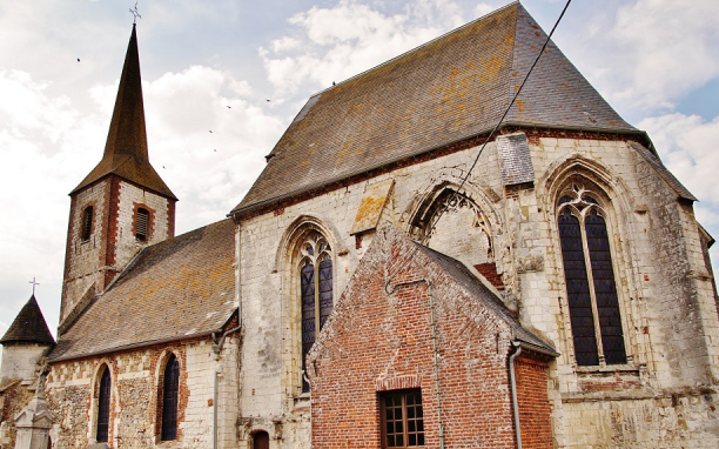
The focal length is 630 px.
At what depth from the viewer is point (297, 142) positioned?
2114 centimetres

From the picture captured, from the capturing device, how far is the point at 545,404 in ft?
37.8

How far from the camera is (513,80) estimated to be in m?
15.9

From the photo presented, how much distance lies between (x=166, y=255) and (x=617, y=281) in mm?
18396

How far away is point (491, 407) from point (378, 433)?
2.14 meters

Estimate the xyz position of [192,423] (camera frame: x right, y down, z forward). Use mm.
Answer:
(-4786, 5691, 17856)

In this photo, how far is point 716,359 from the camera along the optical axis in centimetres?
1242

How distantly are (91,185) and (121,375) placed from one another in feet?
39.8

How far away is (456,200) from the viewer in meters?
15.2

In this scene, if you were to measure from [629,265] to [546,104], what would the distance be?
13.9 feet

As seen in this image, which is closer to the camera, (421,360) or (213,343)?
(421,360)

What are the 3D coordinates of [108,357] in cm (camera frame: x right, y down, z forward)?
(-863, 458, 2148)

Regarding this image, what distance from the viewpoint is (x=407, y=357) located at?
11.0 m

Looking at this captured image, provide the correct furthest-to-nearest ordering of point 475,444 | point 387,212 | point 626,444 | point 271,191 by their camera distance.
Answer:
point 271,191 → point 387,212 → point 626,444 → point 475,444

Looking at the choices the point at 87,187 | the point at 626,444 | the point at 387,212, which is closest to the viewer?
the point at 626,444

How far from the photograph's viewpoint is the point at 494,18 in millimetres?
19308

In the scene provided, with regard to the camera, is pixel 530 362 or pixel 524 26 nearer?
pixel 530 362

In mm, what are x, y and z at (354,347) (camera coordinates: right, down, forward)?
(-99, 2272, 11623)

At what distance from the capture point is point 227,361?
17833 mm

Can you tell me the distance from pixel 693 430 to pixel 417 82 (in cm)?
1170

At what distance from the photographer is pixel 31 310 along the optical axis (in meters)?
25.6

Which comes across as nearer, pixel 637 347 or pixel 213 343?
pixel 637 347

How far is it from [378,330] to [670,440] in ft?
20.4
